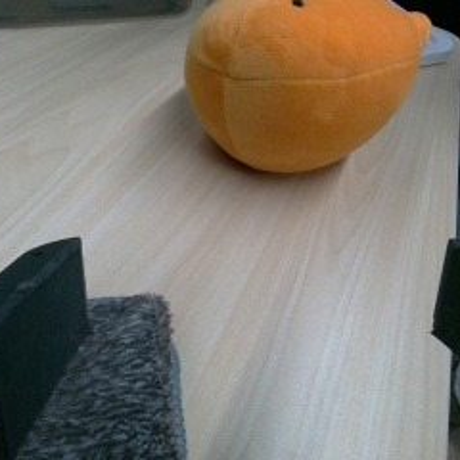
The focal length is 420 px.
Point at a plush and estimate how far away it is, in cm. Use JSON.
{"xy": [298, 81], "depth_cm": 19.6}
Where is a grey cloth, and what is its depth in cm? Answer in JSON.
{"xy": [108, 384], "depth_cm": 13.6}
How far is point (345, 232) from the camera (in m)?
0.24
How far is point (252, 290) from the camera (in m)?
0.20
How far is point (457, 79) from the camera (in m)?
0.42
